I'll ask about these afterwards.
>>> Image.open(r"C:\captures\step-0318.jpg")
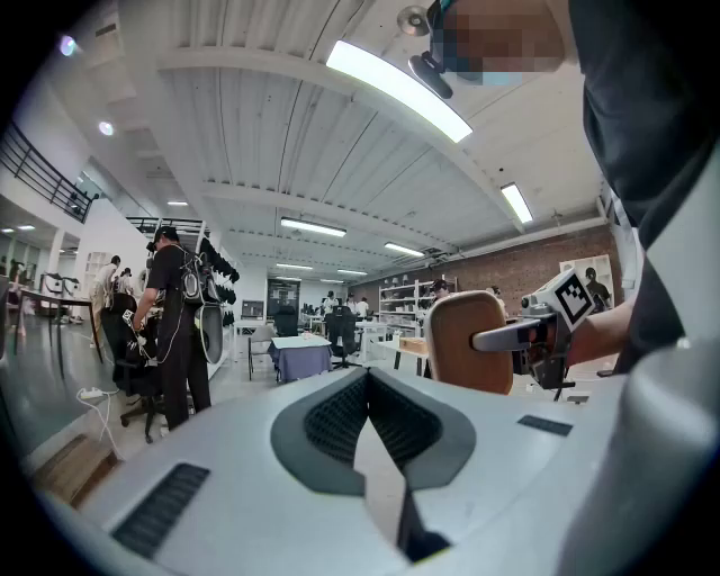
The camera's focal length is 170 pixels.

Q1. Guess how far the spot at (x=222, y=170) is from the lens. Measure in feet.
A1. The distance between the camera and the spot at (x=222, y=170) comes out to 5.4 ft.

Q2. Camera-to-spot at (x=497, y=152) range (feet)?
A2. Looking through the camera, the spot at (x=497, y=152) is about 4.5 ft away.

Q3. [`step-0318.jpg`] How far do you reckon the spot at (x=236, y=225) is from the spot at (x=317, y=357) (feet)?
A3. The distance separating the spot at (x=236, y=225) and the spot at (x=317, y=357) is roughly 11.1 ft.

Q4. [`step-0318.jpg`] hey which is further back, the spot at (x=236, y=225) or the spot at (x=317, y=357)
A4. Of the spot at (x=236, y=225) and the spot at (x=317, y=357), the one farther from the camera is the spot at (x=236, y=225).

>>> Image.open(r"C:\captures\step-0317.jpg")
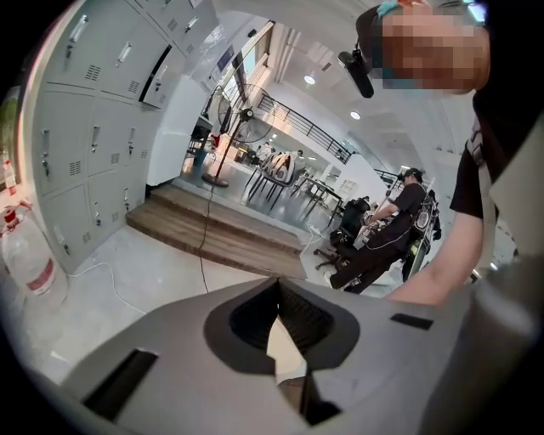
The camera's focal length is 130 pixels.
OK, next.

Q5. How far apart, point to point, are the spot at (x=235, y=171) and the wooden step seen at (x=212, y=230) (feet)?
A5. The wooden step seen at (x=212, y=230) lies at a distance from the spot at (x=235, y=171) of about 7.2 ft.

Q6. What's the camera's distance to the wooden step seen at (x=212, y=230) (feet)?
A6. The range from the camera to the wooden step seen at (x=212, y=230) is 3.8 ft.

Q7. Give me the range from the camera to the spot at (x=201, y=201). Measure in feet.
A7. Judging by eye, the spot at (x=201, y=201) is 4.3 ft from the camera.

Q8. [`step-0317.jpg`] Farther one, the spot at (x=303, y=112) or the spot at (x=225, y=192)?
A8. From the camera's viewpoint, the farther of the spot at (x=303, y=112) and the spot at (x=225, y=192) is the spot at (x=303, y=112).

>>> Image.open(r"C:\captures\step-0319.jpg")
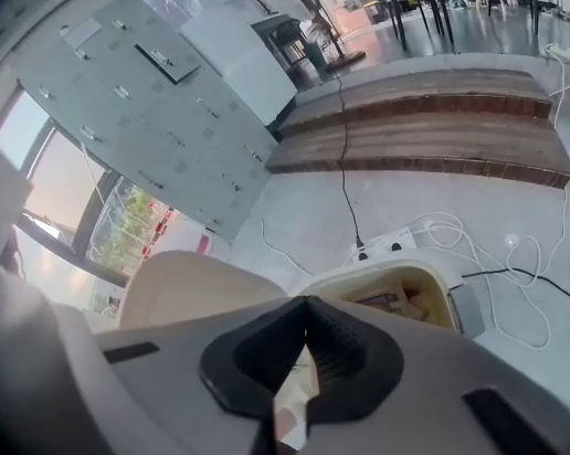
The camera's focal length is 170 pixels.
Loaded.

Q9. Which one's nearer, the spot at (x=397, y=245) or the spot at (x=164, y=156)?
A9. Comparing the spot at (x=397, y=245) with the spot at (x=164, y=156), the nearer to the camera is the spot at (x=397, y=245).

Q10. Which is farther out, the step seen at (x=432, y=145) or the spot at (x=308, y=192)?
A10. Comparing the step seen at (x=432, y=145) with the spot at (x=308, y=192), the object at greater depth is the spot at (x=308, y=192).

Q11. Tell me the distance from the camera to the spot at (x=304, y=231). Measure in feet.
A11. The spot at (x=304, y=231) has a depth from the camera of 2.9 ft.

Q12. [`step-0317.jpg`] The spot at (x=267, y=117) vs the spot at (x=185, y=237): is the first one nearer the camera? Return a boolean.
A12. False

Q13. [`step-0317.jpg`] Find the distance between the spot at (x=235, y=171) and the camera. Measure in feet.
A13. The depth of the spot at (x=235, y=171) is 9.7 ft.

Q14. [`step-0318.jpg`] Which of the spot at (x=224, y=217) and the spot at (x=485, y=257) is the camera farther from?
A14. From the camera's viewpoint, the farther of the spot at (x=224, y=217) and the spot at (x=485, y=257) is the spot at (x=485, y=257).

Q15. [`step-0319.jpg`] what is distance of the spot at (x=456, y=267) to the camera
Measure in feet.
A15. The depth of the spot at (x=456, y=267) is 1.2 ft.

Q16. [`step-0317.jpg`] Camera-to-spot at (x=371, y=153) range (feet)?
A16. Seen from the camera, the spot at (x=371, y=153) lies at a depth of 20.2 ft.

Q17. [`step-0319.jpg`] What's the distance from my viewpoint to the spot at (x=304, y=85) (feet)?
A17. The spot at (x=304, y=85) is at a depth of 4.2 ft.

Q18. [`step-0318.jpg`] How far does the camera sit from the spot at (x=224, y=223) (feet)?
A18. The spot at (x=224, y=223) lies at roughly 9.9 ft from the camera.

